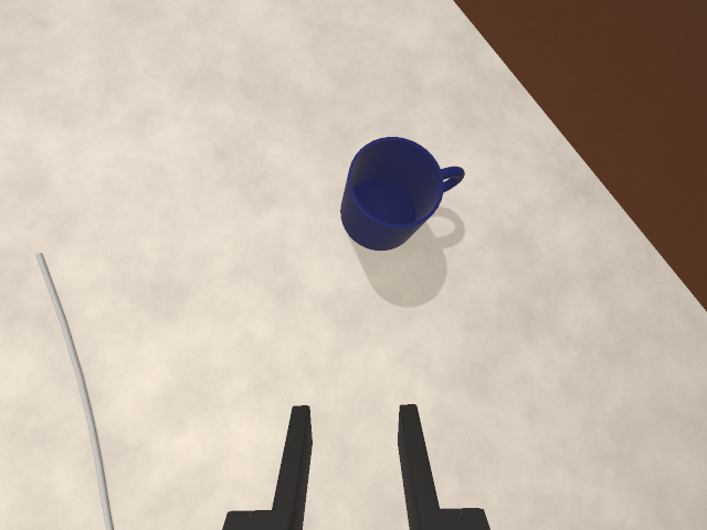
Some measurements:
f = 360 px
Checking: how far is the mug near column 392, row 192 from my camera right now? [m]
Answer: 0.381 m
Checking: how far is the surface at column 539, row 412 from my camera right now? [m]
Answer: 0.357 m
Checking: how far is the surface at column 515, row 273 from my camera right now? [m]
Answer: 0.383 m
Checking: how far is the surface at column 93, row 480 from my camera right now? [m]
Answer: 0.301 m
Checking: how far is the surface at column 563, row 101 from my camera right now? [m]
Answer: 1.439 m
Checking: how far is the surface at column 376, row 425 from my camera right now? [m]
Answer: 0.336 m
